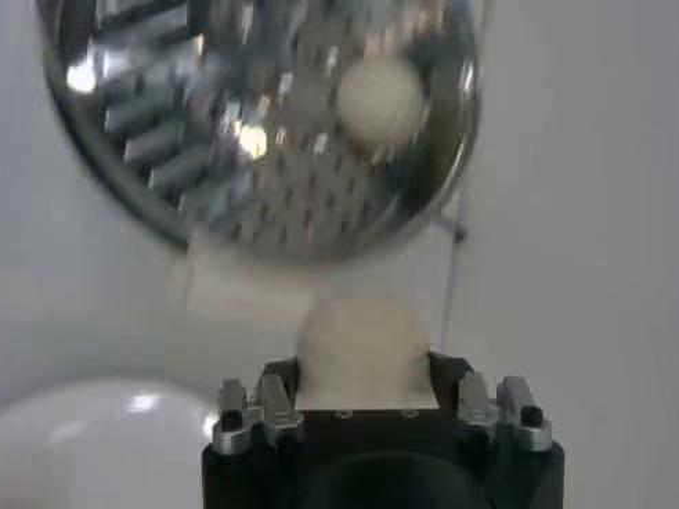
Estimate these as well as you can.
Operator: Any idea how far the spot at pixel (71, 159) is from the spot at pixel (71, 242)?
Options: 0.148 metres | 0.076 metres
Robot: 0.076 metres
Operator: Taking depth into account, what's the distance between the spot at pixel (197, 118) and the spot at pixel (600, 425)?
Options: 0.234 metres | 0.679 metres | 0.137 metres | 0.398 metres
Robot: 0.679 metres
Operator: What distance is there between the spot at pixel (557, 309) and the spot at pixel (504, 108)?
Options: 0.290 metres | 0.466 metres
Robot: 0.290 metres
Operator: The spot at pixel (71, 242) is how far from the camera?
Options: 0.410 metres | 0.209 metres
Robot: 0.410 metres
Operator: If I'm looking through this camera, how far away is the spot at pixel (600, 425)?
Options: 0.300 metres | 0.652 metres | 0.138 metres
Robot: 0.652 metres
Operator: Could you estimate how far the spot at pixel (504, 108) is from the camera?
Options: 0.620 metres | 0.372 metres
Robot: 0.620 metres
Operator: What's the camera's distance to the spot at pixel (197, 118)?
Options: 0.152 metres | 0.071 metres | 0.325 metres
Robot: 0.325 metres
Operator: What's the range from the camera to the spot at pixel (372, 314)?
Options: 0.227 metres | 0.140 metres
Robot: 0.227 metres
